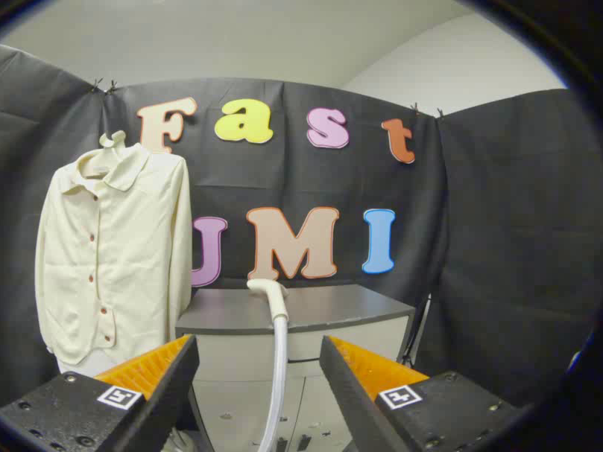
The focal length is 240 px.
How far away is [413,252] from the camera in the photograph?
99.6cm

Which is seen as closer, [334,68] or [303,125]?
[303,125]

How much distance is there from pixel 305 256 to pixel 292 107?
0.74 meters

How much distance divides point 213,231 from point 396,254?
77.4 cm

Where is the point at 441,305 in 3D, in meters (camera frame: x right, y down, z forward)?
(0.717, 0.433, 0.983)

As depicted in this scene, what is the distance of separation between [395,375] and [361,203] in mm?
929

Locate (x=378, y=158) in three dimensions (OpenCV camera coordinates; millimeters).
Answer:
(358, -354, 1023)

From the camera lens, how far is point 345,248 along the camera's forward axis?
943 millimetres

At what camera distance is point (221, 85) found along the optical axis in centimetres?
90.0

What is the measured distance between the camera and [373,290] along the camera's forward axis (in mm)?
965

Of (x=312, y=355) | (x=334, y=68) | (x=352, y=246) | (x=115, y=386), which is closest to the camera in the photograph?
(x=115, y=386)

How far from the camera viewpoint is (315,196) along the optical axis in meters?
0.93

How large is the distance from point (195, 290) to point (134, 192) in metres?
0.54

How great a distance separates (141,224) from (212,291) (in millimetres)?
345

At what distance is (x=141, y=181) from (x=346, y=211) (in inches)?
29.41

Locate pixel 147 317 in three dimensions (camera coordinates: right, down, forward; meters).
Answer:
(-0.306, 0.213, 0.378)

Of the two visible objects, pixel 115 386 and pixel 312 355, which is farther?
pixel 312 355

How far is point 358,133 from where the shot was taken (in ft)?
3.33

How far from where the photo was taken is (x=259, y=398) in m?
0.39

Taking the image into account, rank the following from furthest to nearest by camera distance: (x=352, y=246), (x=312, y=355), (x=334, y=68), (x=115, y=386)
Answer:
(x=334, y=68)
(x=352, y=246)
(x=312, y=355)
(x=115, y=386)

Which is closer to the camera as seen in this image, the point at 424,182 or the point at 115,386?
the point at 115,386

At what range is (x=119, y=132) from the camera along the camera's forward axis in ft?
1.45

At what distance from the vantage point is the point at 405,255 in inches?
39.36
